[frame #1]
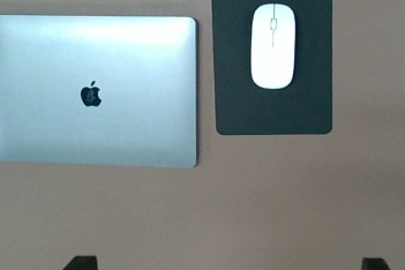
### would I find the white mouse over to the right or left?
right

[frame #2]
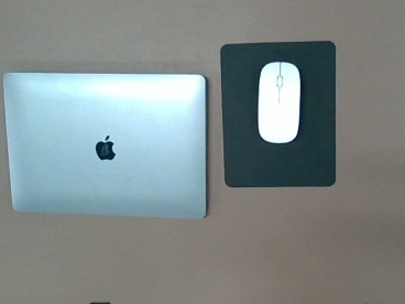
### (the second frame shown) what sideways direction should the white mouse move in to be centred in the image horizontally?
left

